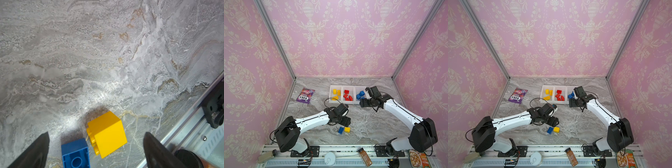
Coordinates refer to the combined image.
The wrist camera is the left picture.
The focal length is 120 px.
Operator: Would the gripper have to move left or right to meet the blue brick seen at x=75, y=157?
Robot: left
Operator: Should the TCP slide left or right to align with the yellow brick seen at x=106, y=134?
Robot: right
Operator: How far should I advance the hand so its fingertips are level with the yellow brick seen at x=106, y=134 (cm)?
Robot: ~3.6 centimeters
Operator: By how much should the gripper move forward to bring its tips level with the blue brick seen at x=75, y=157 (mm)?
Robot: ~23 millimeters
